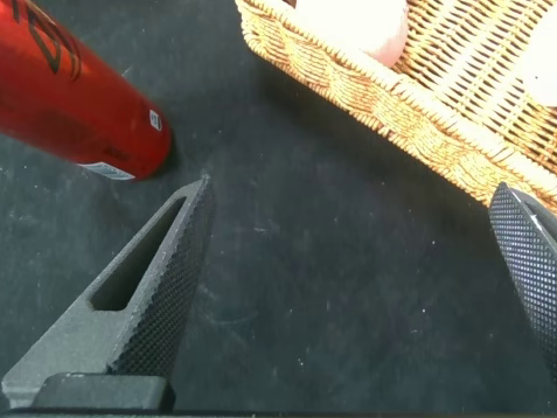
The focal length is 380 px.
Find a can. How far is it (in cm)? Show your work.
Position in the image: (53, 97)
Endpoints: (32, 145), (76, 39)
Span in pixels = √((76 - 32)² + (145 - 39)²) = 115 px
True span ≈ 5.1 cm
Distance = focal length × true span / span in pixels = 380 × 5.1 / 115 = 16.9 cm
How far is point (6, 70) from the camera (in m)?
0.14
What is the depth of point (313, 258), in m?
0.23
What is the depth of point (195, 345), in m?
0.23
